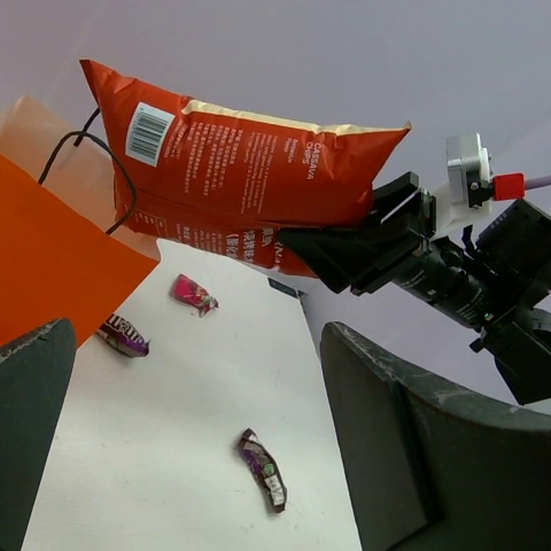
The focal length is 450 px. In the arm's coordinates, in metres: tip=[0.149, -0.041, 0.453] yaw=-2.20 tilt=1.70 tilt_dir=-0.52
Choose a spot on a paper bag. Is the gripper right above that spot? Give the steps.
Paper bag: pixel (14, 247)
Where the gripper would land: left of the picture
Error right in the picture: about -0.045 m, ignoring height (the point only appears right of the landing spot because of the viewpoint)
Error up in the picture: about 0.265 m
Picture right, in the arm's axes = (cos(yaw), sin(yaw)) = (cos(-2.20), sin(-2.20)) = (-0.589, -0.808)
Picture up, in the arm's axes = (-sin(yaw), cos(yaw)) = (0.808, -0.589)
Move = error right * picture right + error up * picture up = -0.045 * (-0.589, -0.808) + 0.265 * (0.808, -0.589) = (0.241, -0.120) m
Target = tip + move = (0.149, -0.041) + (0.241, -0.120) = (0.390, -0.161) m
Distance to move = sqrt(0.241^2 + (-0.120)^2) = 0.269 m
Lined up (within 0.02 m)? 0.269 >= 0.02, so no
